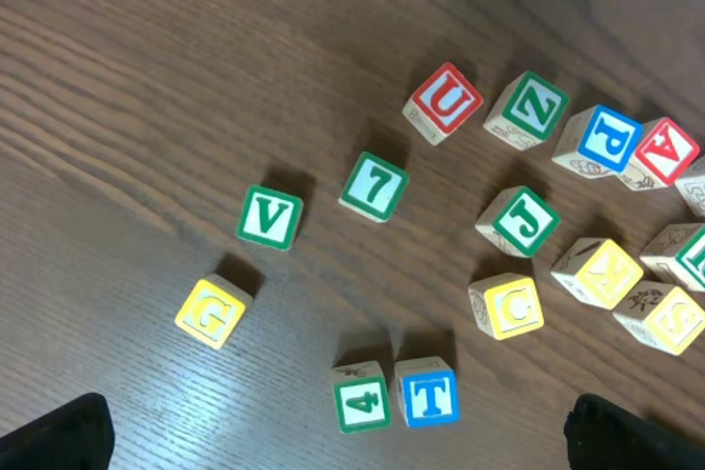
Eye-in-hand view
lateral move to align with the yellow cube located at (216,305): 0.066 meters left
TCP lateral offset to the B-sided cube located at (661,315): 0.188 meters right
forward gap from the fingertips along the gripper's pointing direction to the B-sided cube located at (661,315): 0.153 meters
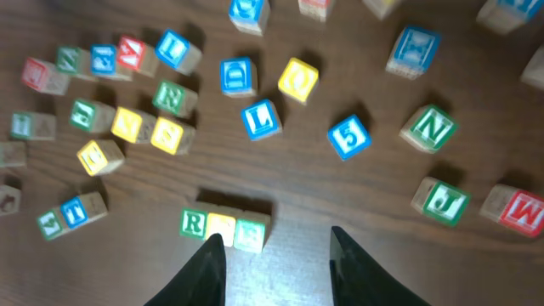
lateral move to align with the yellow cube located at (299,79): 0.027 meters right
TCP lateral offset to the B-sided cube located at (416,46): 0.126 meters right
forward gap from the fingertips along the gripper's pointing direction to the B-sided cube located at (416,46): 0.180 meters
